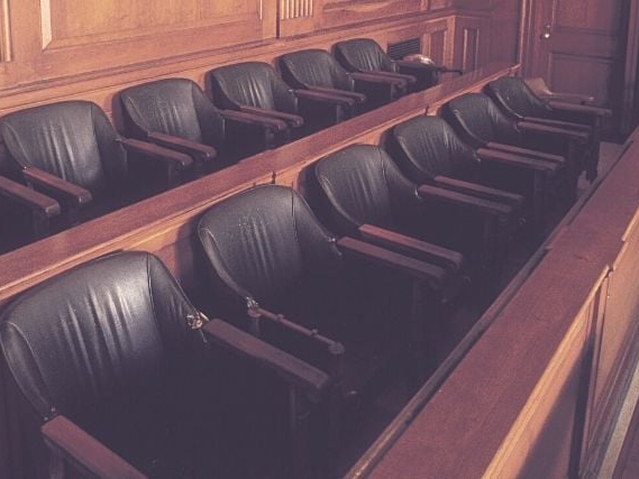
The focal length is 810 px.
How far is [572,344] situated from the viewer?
162cm

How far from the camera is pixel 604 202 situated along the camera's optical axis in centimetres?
225

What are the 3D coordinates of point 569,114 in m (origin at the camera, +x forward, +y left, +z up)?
(4.04, -1.25, 0.62)

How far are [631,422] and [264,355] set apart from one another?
0.72 meters

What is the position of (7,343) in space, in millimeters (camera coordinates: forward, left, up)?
(1514, 589, -197)

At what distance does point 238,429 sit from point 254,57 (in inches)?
101

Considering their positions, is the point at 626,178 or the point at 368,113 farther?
the point at 368,113

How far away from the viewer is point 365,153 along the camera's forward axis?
8.52 ft

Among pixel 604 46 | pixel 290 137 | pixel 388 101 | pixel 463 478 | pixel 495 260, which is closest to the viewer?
pixel 463 478

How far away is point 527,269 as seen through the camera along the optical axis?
2.02m

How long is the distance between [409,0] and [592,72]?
1421mm

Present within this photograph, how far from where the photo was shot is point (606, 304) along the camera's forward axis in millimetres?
1963

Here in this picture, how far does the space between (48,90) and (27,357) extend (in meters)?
1.60

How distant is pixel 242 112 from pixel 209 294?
1.45 meters

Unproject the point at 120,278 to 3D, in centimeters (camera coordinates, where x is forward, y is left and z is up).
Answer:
(172, 42, -8)

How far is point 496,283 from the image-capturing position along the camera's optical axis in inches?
110

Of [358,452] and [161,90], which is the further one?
[161,90]

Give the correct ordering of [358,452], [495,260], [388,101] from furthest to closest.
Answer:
[388,101] → [495,260] → [358,452]

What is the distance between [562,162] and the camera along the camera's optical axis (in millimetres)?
3074

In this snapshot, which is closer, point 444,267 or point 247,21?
point 444,267

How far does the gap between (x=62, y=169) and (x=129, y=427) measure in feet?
4.13

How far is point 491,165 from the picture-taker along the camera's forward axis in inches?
127

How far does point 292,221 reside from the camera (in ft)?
7.24
